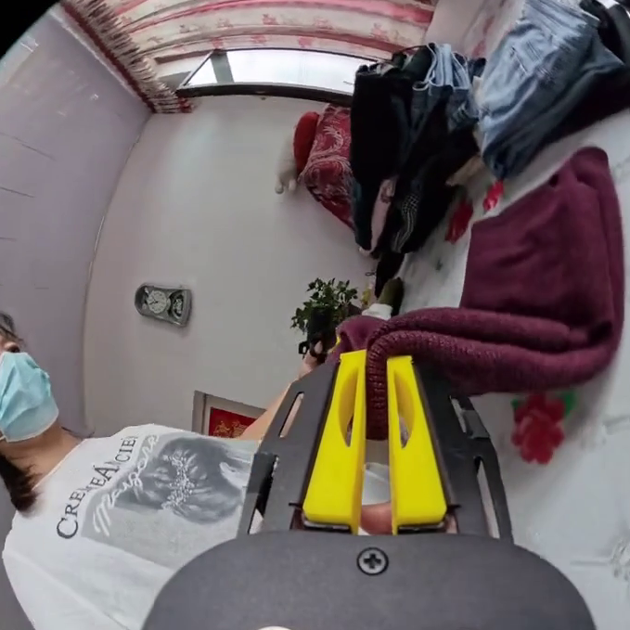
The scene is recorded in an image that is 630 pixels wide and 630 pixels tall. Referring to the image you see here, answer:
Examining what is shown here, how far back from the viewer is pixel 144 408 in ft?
7.469

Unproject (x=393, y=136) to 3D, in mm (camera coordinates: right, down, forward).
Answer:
(190, -497, 617)

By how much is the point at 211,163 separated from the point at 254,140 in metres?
0.404

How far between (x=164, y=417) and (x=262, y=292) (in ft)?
5.149

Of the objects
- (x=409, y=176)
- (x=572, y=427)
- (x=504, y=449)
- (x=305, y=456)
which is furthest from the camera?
(x=409, y=176)

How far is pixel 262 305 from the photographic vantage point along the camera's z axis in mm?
2020

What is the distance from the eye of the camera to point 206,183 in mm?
2013

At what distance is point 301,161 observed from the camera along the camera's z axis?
169.8 cm

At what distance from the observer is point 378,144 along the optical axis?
64.9cm

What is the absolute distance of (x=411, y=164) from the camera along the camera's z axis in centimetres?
67.1

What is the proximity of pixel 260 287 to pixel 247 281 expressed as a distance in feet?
0.378

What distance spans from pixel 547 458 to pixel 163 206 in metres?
2.740

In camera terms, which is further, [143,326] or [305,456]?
[143,326]

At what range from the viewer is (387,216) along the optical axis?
0.845 metres

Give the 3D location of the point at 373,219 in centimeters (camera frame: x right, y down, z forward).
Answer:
(19.2, -33.7, 87.4)

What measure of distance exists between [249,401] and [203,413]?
1.774 feet

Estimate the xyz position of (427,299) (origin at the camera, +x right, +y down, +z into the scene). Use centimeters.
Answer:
(34.1, -5.6, 75.3)

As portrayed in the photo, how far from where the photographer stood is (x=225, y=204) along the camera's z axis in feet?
6.570

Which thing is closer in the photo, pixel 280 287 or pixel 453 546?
pixel 453 546

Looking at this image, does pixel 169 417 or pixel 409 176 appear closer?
pixel 409 176

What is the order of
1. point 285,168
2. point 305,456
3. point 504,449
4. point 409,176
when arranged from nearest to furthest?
point 305,456 < point 504,449 < point 409,176 < point 285,168

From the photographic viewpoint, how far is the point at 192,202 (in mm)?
2040

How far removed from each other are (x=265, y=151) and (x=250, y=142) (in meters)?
0.186
